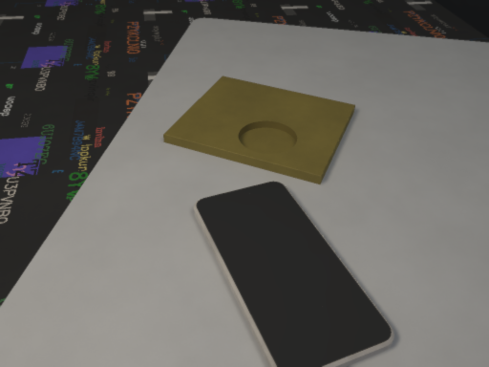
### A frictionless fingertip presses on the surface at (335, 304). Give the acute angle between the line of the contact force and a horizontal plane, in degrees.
90

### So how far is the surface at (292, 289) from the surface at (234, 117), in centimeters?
20

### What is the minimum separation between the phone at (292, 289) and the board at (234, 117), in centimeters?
2

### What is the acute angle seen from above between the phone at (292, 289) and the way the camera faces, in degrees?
24

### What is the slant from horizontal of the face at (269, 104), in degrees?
0

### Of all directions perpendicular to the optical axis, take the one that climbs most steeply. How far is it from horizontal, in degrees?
51

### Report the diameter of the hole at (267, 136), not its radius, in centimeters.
5

